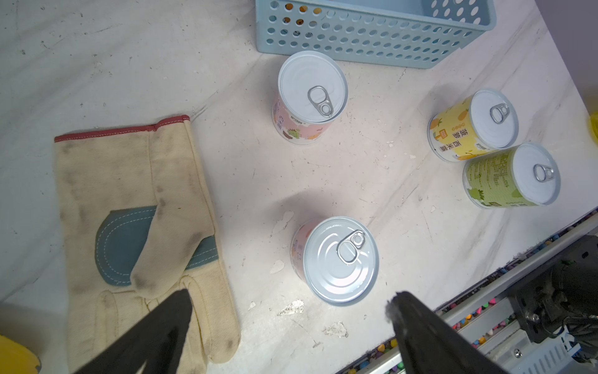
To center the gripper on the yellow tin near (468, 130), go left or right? Right
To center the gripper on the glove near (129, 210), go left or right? Left
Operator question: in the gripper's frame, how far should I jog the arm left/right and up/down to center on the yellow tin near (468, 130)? Right by 21.3 cm, up by 2.8 cm
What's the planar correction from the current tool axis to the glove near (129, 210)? Left by 16.5 cm, down by 2.9 cm
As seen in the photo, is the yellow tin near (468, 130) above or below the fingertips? Above
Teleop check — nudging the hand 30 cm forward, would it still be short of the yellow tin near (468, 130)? No
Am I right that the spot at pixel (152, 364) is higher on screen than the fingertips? No
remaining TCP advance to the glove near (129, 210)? 11.5 cm
